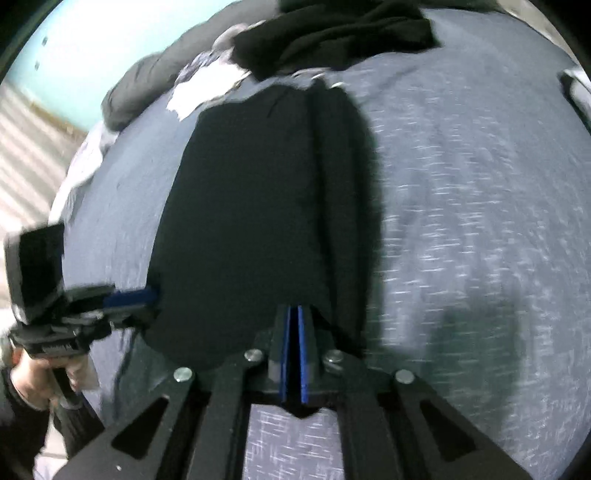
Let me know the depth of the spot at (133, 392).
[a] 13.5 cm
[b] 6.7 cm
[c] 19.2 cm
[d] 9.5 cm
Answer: c
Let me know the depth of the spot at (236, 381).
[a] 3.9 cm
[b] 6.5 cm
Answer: b
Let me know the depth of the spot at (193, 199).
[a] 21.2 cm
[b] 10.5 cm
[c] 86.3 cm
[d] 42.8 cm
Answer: a
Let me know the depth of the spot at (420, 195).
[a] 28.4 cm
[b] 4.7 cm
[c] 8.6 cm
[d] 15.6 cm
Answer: d
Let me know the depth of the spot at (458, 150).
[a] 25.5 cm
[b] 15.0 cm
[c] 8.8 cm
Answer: b
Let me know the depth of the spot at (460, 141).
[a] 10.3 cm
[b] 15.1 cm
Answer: b
